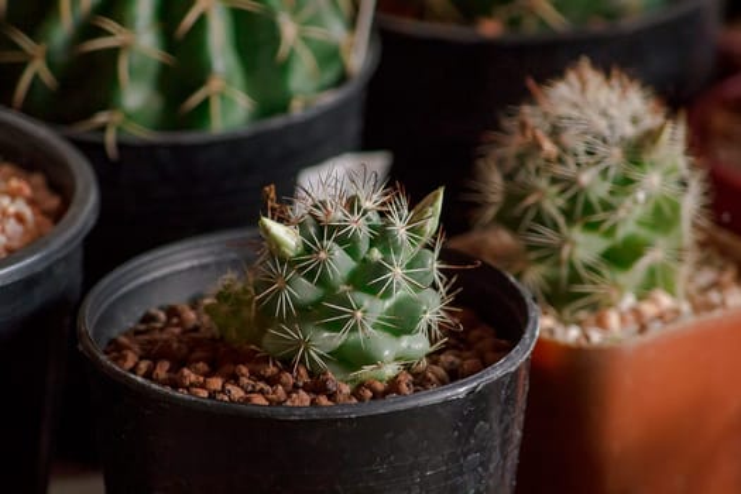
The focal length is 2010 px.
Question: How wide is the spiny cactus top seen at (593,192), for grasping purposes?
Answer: Roughly 4.5 cm

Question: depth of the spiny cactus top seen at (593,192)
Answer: Roughly 40.2 cm

